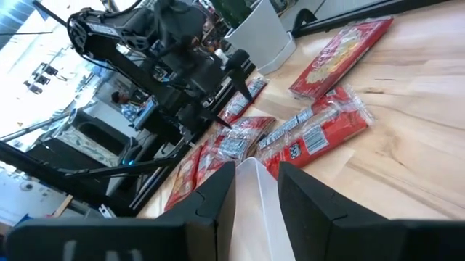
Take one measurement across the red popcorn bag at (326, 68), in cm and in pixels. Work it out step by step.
Physical size ≈ 17.2 cm
Opposite edges: (300, 96), (375, 19)
Size in the image = sqrt((375 - 300)^2 + (96 - 19)^2) = 107 px
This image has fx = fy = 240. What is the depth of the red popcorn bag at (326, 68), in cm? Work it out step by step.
Depth = focal length * physical size / size in the image = 240 * 17.2 / 107 = 38.6 cm
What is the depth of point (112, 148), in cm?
182.6
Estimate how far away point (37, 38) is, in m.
3.513
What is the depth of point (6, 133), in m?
3.535
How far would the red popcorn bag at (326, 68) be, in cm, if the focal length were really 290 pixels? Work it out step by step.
Depth = focal length * physical size / size in the image = 290 * 17.2 / 107 = 46.6 cm
